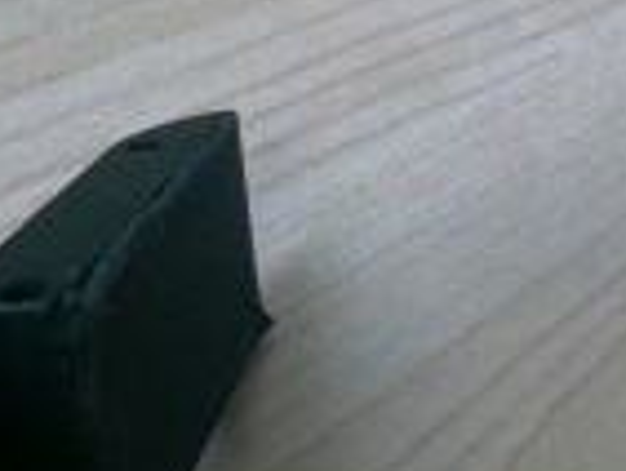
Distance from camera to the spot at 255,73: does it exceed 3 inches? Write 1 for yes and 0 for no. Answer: 1
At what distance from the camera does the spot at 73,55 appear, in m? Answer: 0.123 meters
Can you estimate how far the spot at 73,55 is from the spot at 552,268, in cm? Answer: 6.3 centimeters
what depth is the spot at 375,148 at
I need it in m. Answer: 0.111 meters
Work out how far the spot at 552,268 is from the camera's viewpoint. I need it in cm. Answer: 10.1 centimeters
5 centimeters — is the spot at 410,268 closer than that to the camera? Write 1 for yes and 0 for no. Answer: 0
